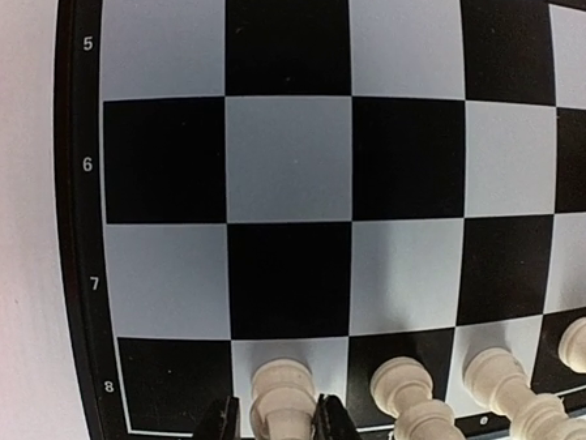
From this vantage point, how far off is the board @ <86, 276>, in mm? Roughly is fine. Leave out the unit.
110
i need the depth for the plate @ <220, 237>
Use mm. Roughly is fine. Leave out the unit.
no plate in this image
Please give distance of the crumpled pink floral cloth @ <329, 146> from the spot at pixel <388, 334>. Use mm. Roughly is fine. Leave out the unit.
not in the image
